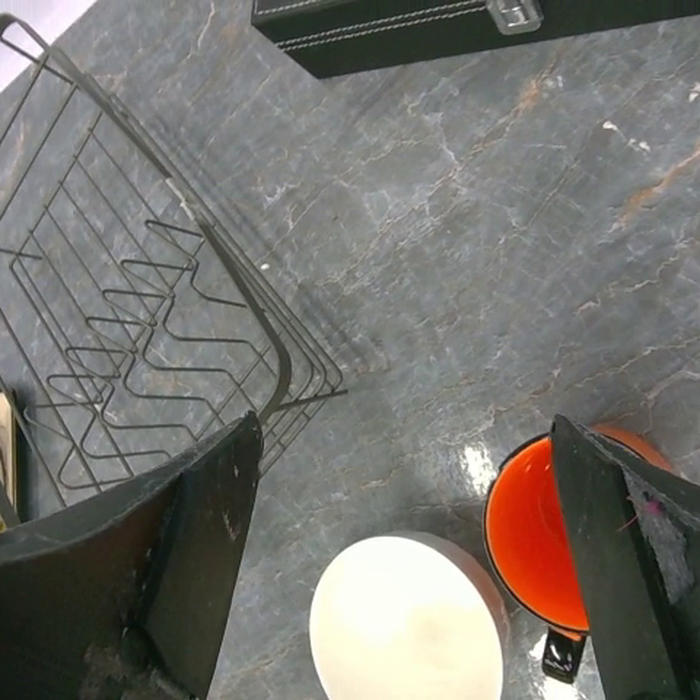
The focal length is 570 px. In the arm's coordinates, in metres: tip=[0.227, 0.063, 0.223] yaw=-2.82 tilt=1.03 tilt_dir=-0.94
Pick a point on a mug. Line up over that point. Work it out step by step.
Mug: at (538, 533)
Spot straight below the gripper: (574, 413)
Offset right in the image: about -0.015 m
Offset up in the image: about -0.064 m
Image right, in the arm's axes = (cos(yaw), sin(yaw)) = (cos(-2.82), sin(-2.82)) = (-0.949, -0.316)
Image up, in the arm's axes = (-sin(yaw), cos(yaw)) = (0.316, -0.949)
Move = offset right * image right + offset up * image up = -0.015 * (-0.949, -0.316) + (-0.064) * (0.316, -0.949) = (-0.006, 0.065) m
Target = tip + move = (0.227, 0.063) + (-0.006, 0.065) = (0.221, 0.128) m
Distance to move = sqrt((-0.006)^2 + 0.065^2) = 0.065 m
Lined up already (within 0.02 m)? 0.065 >= 0.02, so no
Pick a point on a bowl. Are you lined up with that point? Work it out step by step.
Bowl: at (407, 620)
Spot straight below the gripper: (574, 413)
Offset right in the image: about -0.097 m
Offset up in the image: about -0.124 m
Image right, in the arm's axes = (cos(yaw), sin(yaw)) = (cos(-2.82), sin(-2.82)) = (-0.949, -0.316)
Image up, in the arm's axes = (-sin(yaw), cos(yaw)) = (0.316, -0.949)
Move = offset right * image right + offset up * image up = -0.097 * (-0.949, -0.316) + (-0.124) * (0.316, -0.949) = (0.053, 0.148) m
Target = tip + move = (0.227, 0.063) + (0.053, 0.148) = (0.280, 0.211) m
Distance to move = sqrt(0.053^2 + 0.148^2) = 0.157 m
Lined up (within 0.02 m)? 0.157 >= 0.02, so no
